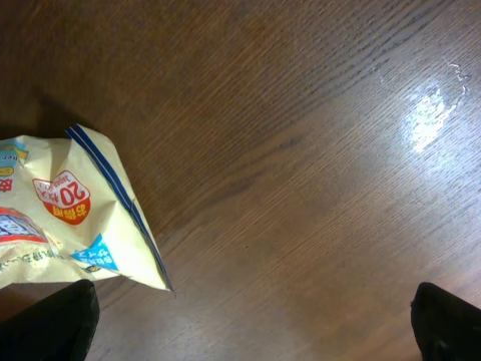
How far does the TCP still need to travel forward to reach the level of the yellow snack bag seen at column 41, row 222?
Approximately 3.6 in.
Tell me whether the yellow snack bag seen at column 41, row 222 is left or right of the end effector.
Left.
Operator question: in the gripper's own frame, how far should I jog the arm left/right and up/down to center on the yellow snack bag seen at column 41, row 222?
5.0 in left / 1.2 in down.
